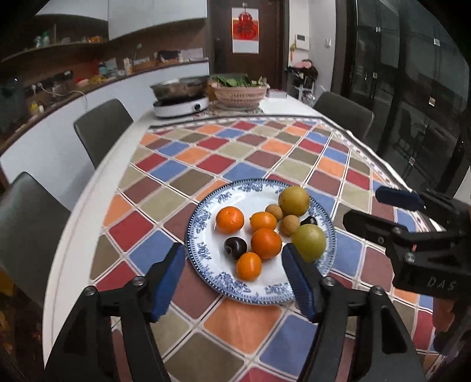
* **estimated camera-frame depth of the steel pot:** 58 centimeters
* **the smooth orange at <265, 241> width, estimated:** 4 centimeters
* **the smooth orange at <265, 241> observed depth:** 21 centimeters
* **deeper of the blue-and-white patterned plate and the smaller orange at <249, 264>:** the blue-and-white patterned plate
